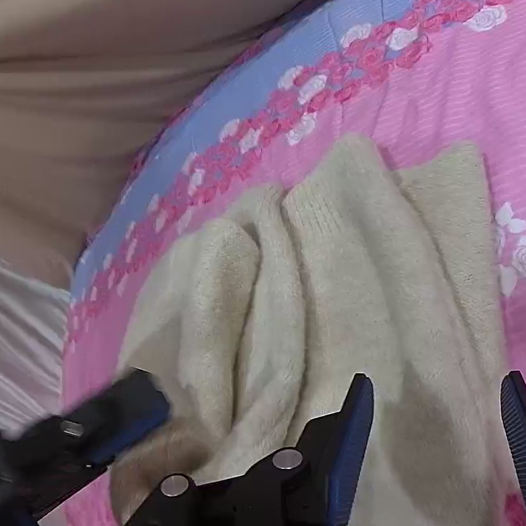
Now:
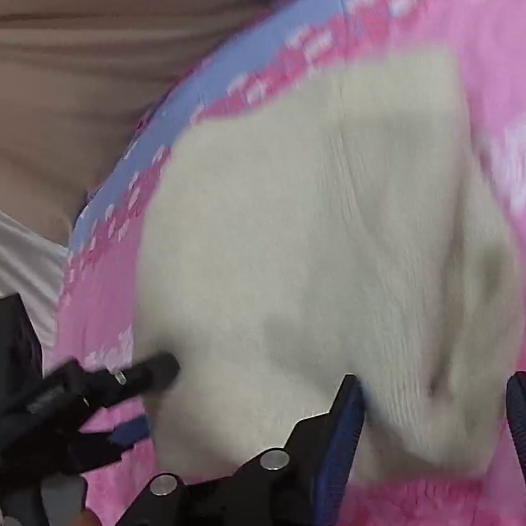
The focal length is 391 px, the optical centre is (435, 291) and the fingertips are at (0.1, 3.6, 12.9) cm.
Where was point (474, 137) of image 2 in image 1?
[496, 216]
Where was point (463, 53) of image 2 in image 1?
[475, 104]
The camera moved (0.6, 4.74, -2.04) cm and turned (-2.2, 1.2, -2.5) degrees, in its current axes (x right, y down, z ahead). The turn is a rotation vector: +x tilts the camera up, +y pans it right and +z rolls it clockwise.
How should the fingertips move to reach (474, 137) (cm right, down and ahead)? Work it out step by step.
Same point in image 1: (496, 216)
Lens distortion: too large to triangulate
Estimated depth ≈ 23.3 cm
Right of the camera ≈ 2.5 cm
Down from the camera ≈ -9.7 cm
Offset = (right, down, depth) − fingertips = (2.5, -9.7, 23.3) − (0.1, 3.6, 12.9) = (2.4, -13.3, 10.4) cm
Would closing now pinch that exact spot? no
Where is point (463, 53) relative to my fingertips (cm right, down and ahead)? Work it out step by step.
Same point in image 1: (475, 104)
Lens distortion: too large to triangulate
Estimated depth ≈ 26.3 cm
Right of the camera ≈ 2.2 cm
Down from the camera ≈ -18.5 cm
Offset = (right, down, depth) − fingertips = (2.2, -18.5, 26.3) − (0.1, 3.6, 12.9) = (2.1, -22.1, 13.4) cm
Would closing now pinch that exact spot? no
